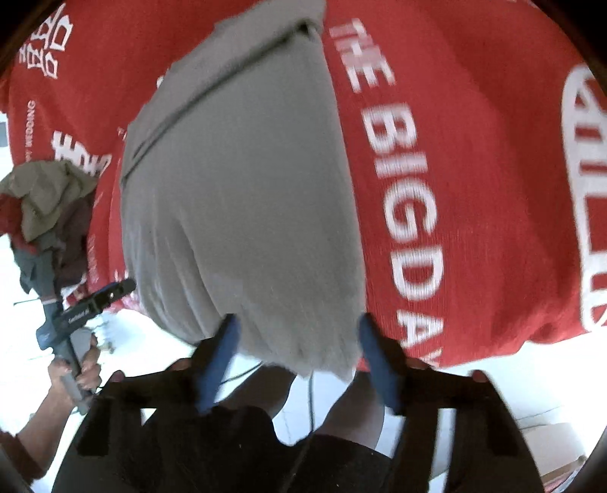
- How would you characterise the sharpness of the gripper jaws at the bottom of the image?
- They are blurred and out of focus.
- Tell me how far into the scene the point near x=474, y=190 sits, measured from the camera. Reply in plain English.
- The depth is 10.9 centimetres.
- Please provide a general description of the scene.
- A grey piece of fabric lies on a red cloth printed with large white lettering. Dark gripper jaws with blue tips extend from the bottom of the view. At the left, a hand holds another dark gripper-like device near a heap of dark and olive fabric.
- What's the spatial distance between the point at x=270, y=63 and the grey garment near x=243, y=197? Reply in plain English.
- It comes to 13.2 centimetres.
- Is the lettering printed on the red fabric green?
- No, it is white.
